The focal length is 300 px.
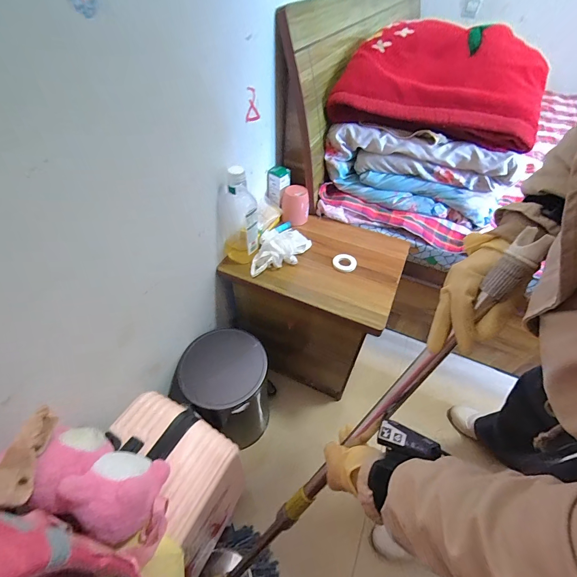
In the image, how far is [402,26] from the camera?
2.955 ft

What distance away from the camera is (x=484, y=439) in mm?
1009

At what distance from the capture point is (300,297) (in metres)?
0.751

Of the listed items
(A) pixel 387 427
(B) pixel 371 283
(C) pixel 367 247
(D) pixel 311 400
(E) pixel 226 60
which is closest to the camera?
(A) pixel 387 427

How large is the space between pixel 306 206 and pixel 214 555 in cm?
98.0

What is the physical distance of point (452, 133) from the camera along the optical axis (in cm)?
79.0

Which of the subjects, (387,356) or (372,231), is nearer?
(372,231)

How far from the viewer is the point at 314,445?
3.332ft

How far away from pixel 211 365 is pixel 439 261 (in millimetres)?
710

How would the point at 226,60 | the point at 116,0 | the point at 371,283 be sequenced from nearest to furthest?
1. the point at 116,0
2. the point at 226,60
3. the point at 371,283

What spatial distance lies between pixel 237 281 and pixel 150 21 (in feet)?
1.705

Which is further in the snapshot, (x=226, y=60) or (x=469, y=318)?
(x=226, y=60)

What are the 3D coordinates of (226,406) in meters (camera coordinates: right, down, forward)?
(-0.144, 0.275, 0.708)

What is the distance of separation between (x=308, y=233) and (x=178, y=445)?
627mm

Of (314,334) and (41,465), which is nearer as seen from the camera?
(41,465)

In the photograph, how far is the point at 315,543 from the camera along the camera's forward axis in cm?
85.9

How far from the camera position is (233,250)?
0.818 metres

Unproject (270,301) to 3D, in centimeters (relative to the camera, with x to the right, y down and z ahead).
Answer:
(-4.9, 3.5, 80.1)

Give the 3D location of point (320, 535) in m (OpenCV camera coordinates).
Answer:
(0.092, 0.707, 0.872)

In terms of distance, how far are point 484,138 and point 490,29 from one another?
314mm

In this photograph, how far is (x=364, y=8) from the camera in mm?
1021

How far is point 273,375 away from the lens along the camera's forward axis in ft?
3.530

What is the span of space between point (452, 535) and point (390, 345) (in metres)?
0.995
